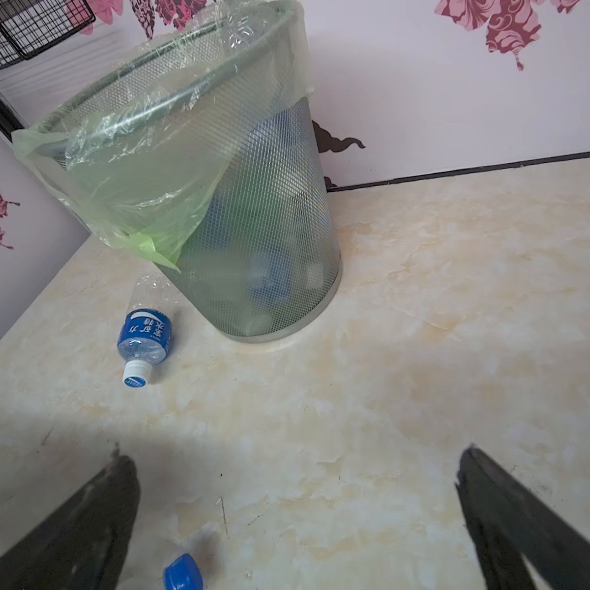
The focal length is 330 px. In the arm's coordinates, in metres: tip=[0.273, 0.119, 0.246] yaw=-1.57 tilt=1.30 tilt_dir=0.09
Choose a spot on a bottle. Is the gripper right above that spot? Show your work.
Bottle: pixel (145, 333)
Going straight down, the gripper lands at: (391, 581)
Error right in the image ~ -0.256 m
Error up in the image ~ 0.235 m
Image right, in the arm's axes = (cos(yaw), sin(yaw)) = (cos(-1.57), sin(-1.57)) = (0.001, -1.000)
Image up, in the arm's axes = (-sin(yaw), cos(yaw)) = (1.000, 0.001)
Move = error right * image right + error up * image up = -0.256 * (0.001, -1.000) + 0.235 * (1.000, 0.001) = (0.235, 0.256) m
New position = tip + move = (0.273, 0.119) + (0.235, 0.256) = (0.508, 0.375) m
Distance to move = sqrt(0.235**2 + 0.256**2) = 0.348 m
Lined up (within 0.02 m)? 0.348 >= 0.02, so no
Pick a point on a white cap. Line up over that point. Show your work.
White cap: pixel (138, 369)
Going straight down, the gripper lands at: (391, 581)
Error right in the image ~ -0.263 m
Error up in the image ~ 0.195 m
Image right, in the arm's axes = (cos(yaw), sin(yaw)) = (cos(-1.57), sin(-1.57)) = (0.001, -1.000)
Image up, in the arm's axes = (-sin(yaw), cos(yaw)) = (1.000, 0.001)
Move = error right * image right + error up * image up = -0.263 * (0.001, -1.000) + 0.195 * (1.000, 0.001) = (0.195, 0.263) m
New position = tip + move = (0.273, 0.119) + (0.195, 0.263) = (0.468, 0.382) m
Distance to move = sqrt(0.195**2 + 0.263**2) = 0.327 m
Already lined up (within 0.02 m)? 0.327 >= 0.02, so no
